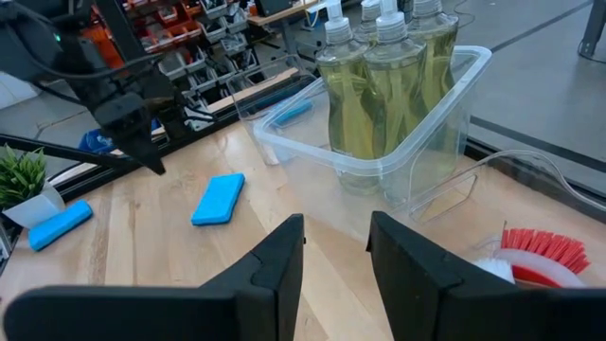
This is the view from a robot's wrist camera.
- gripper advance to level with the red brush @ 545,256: 12.7 cm
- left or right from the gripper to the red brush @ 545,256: right
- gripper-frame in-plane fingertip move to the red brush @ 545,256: 20.1 cm right, 10.6 cm down
